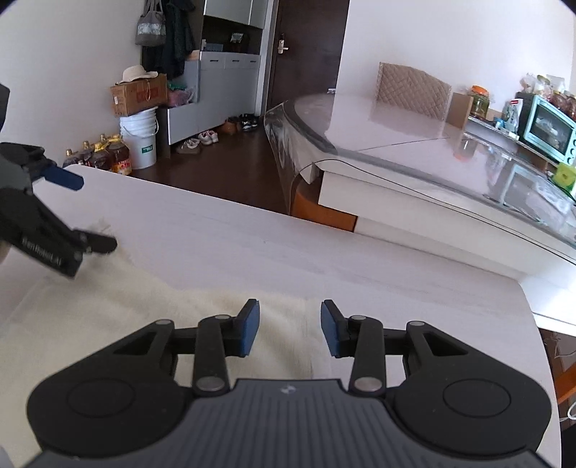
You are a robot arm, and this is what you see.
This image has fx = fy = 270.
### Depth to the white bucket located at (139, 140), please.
I'd say 167.7 centimeters.

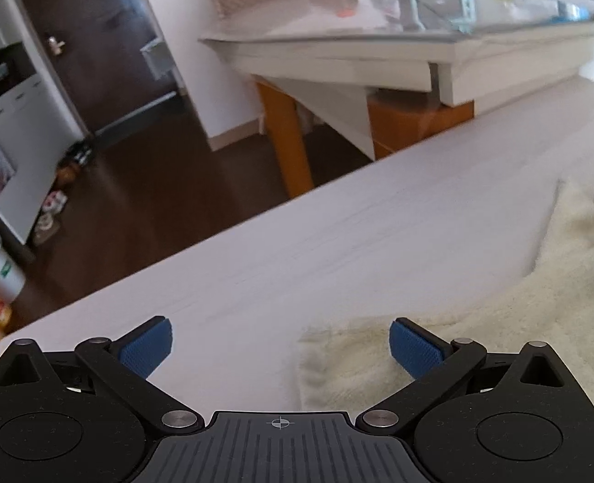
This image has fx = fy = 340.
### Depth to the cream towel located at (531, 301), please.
I'd say 15.6 centimeters.

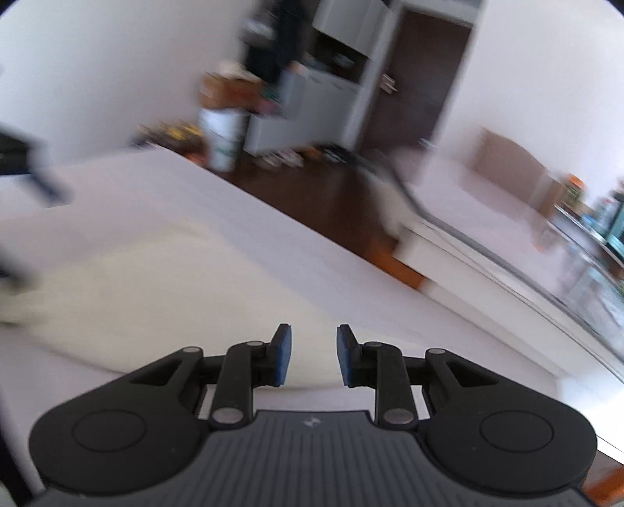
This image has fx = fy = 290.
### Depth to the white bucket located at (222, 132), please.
I'd say 184.7 centimeters.

